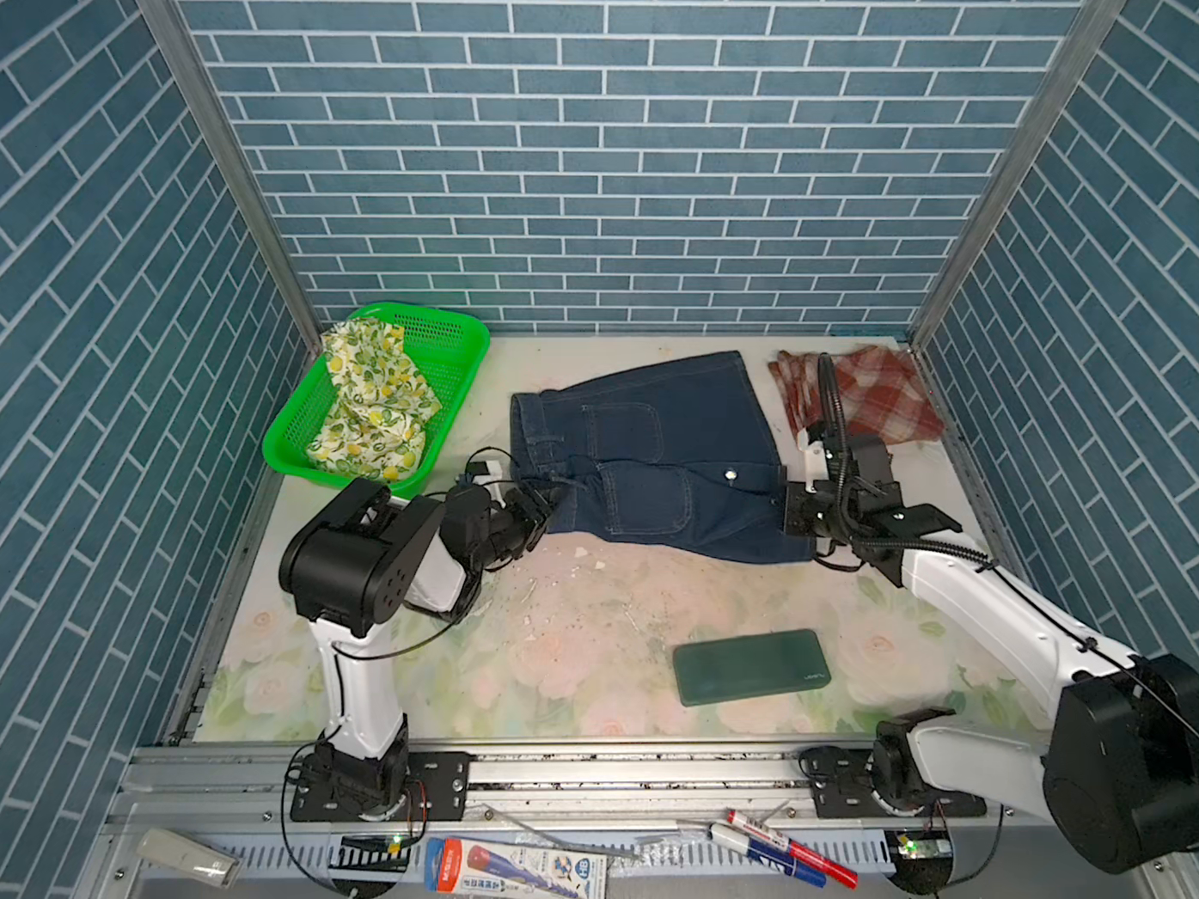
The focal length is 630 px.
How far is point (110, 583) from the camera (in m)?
0.737
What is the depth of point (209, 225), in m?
0.940
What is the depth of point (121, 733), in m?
0.753
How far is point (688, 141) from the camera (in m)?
0.970
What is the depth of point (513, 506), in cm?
88.4
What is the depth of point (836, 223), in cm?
108.3
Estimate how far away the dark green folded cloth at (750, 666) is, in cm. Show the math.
Edges: (673, 677), (826, 655)
Real span ≈ 20.5 cm
Span in pixels = √((826 - 673)² + (677 - 655)²) = 155 px
Distance from the camera = focal length × real span / span in pixels = 630 × 20.5 / 155 = 83.3 cm
